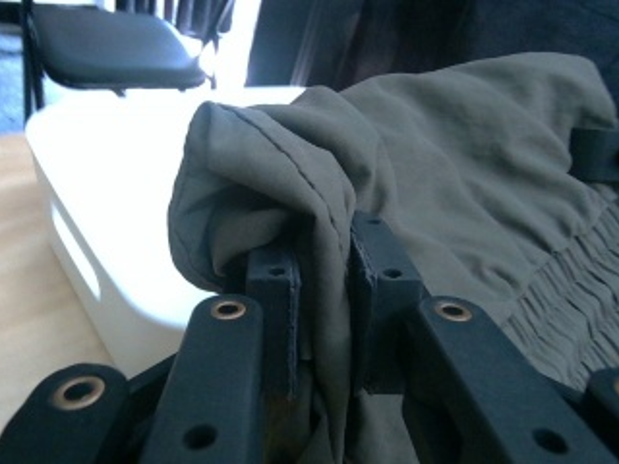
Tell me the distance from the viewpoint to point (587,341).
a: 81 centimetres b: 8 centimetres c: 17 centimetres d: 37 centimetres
c: 17 centimetres
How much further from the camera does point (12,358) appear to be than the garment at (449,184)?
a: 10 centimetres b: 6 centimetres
b: 6 centimetres
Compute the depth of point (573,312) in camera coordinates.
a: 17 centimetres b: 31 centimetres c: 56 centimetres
a: 17 centimetres
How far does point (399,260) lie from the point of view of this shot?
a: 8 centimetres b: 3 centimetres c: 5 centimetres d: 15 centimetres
a: 8 centimetres
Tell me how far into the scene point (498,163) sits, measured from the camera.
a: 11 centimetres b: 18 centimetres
b: 18 centimetres
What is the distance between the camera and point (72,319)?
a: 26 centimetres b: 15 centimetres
a: 26 centimetres
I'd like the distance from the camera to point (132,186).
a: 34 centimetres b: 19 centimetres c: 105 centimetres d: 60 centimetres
a: 34 centimetres
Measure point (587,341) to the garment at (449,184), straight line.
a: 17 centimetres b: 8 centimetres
b: 8 centimetres
